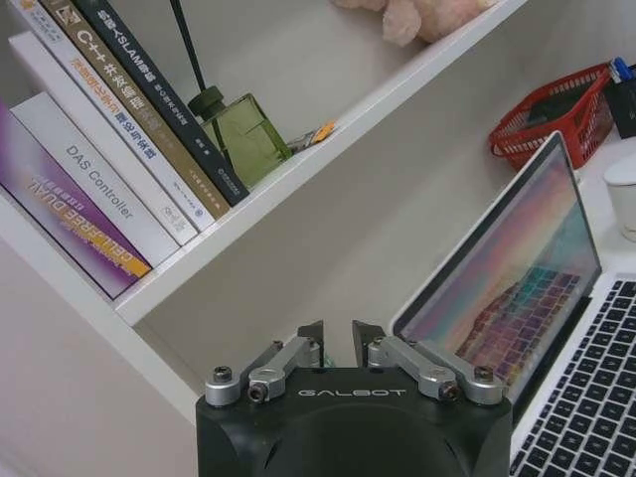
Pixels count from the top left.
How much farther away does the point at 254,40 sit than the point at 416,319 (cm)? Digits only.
28.4
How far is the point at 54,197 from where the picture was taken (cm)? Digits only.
32.3
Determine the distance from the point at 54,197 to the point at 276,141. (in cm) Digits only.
24.2
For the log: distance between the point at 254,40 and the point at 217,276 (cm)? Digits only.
36.6
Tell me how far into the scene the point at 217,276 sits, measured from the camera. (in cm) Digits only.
56.5
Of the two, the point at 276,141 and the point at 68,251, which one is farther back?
point at 276,141
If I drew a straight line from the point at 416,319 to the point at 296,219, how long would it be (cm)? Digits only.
34.7
